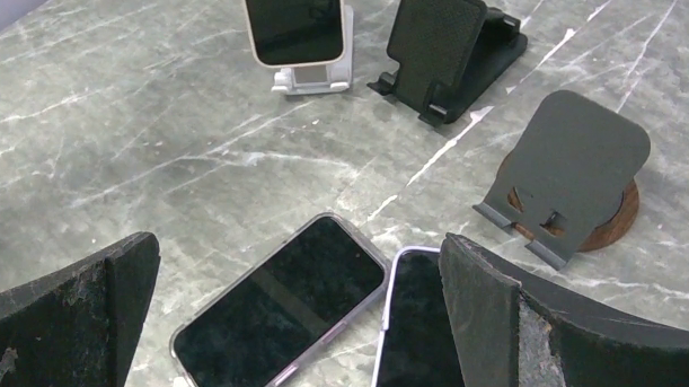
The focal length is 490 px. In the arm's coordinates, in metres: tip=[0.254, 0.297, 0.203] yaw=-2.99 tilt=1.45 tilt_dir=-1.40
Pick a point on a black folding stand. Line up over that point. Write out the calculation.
Black folding stand: pixel (444, 42)
Going straight down, the gripper lands at: (359, 379)
Offset right in the image ≈ 0.079 m
Offset up in the image ≈ 0.218 m
Image right, in the arm's axes = (cos(yaw), sin(yaw)) = (cos(-2.99), sin(-2.99)) = (-0.989, -0.151)
Image up, in the arm's axes = (-sin(yaw), cos(yaw)) = (0.151, -0.989)
Move = offset right · image right + offset up · image up = 0.079 · (-0.989, -0.151) + 0.218 · (0.151, -0.989) = (-0.045, -0.228) m
New position = tip + move = (0.254, 0.297) + (-0.045, -0.228) = (0.209, 0.069) m
Length of the move = √((-0.045)² + (-0.228)²) = 0.232 m
Lined up before the move (within 0.02 m)? 0.232 ≥ 0.02, so no
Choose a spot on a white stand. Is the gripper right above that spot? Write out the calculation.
White stand: pixel (315, 78)
Going straight down, the gripper lands at: (359, 379)
Offset right in the image ≈ -0.026 m
Offset up in the image ≈ 0.244 m
Image right, in the arm's axes = (cos(yaw), sin(yaw)) = (cos(-2.99), sin(-2.99)) = (-0.989, -0.151)
Image up, in the arm's axes = (-sin(yaw), cos(yaw)) = (0.151, -0.989)
Move = offset right · image right + offset up · image up = -0.026 · (-0.989, -0.151) + 0.244 · (0.151, -0.989) = (0.063, -0.237) m
New position = tip + move = (0.254, 0.297) + (0.063, -0.237) = (0.317, 0.060) m
Length of the move = √(0.063² + (-0.237)²) = 0.245 m
Lined up (within 0.02 m)? 0.245 ≥ 0.02, so no
